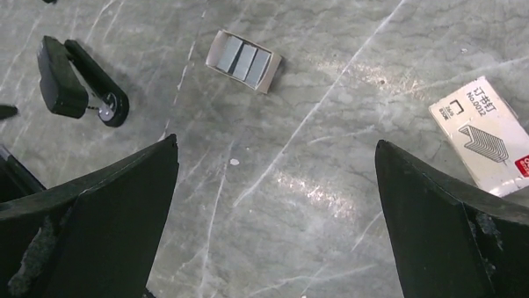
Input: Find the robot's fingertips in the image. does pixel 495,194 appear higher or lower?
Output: In the image, pixel 495,194 appears lower than the robot's fingertips.
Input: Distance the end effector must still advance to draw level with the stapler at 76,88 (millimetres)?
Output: Approximately 127 mm.
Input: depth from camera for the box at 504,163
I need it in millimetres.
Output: Its depth is about 161 mm.
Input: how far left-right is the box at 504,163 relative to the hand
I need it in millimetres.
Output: Close to 107 mm to the right.
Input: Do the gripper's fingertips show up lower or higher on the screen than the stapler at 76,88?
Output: In the image, the gripper's fingertips appear lower than the stapler at 76,88.
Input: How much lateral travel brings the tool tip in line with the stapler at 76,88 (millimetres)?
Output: 185 mm to the left, roughly.
